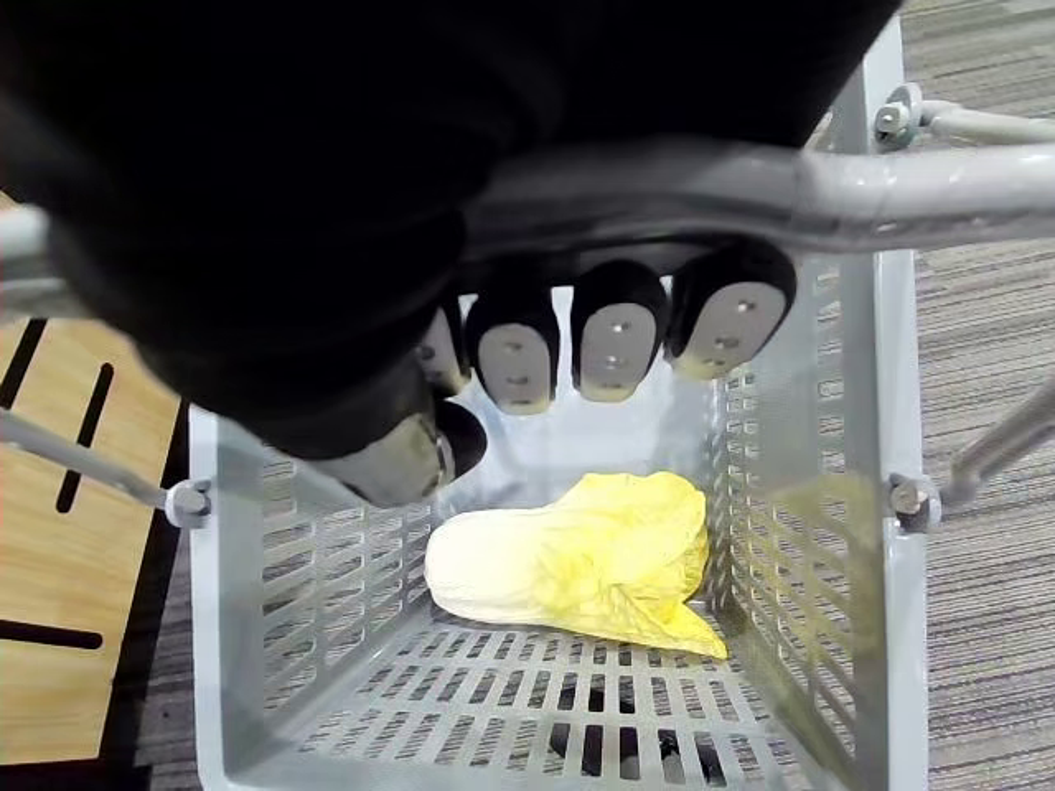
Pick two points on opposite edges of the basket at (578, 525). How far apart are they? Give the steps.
True size ~ 24.0 cm
Edge pixels: (195, 530), (895, 522)
Size in the image = sqrt((895 - 195)**2 + (530 - 522)**2) = 700 px
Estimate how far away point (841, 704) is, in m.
0.175
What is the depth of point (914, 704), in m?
0.145
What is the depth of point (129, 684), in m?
0.624
